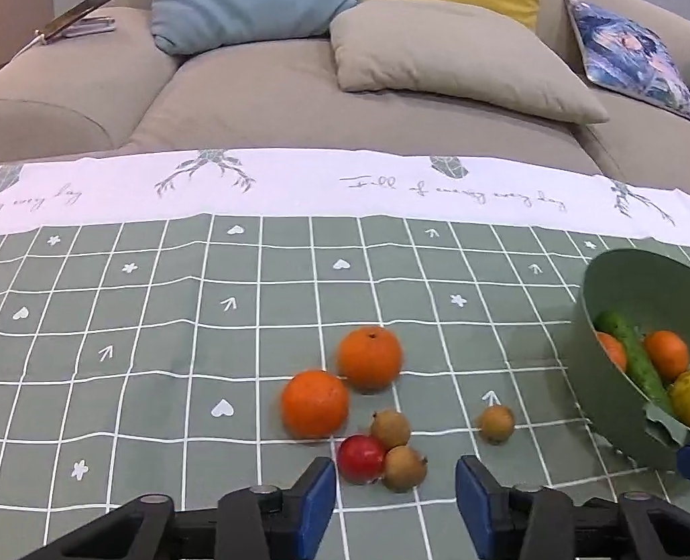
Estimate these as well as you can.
Can you tell me whether the checked tablecloth seen at [58, 371] or the spot at pixel [224, 97] is closer to the camera? Answer in a sentence.
Answer:
I'd say the checked tablecloth seen at [58, 371].
is the spot at pixel [237, 559] closer than 4 in to the camera
Answer:
yes
How far into the scene is the spot at pixel [11, 196], counting from the camera? Give it in inches. Answer in a sentence.
Answer:
The camera is 19.8 in from the spot at pixel [11, 196].
How far into the scene is the spot at pixel [228, 376], counting from the camera? Give it in inches. Answer in a sentence.
Answer:
The depth is 13.4 in.
Along the viewing direction, how far away is the spot at pixel [66, 412]? Give it in inches. Answer in a sentence.
Answer:
It's roughly 11.9 in from the lens.
Between the spot at pixel [509, 153] and the spot at pixel [424, 429], what's the distance? Give it in inches. Tell me briefly.
Answer:
Roughly 19.1 in in a straight line.
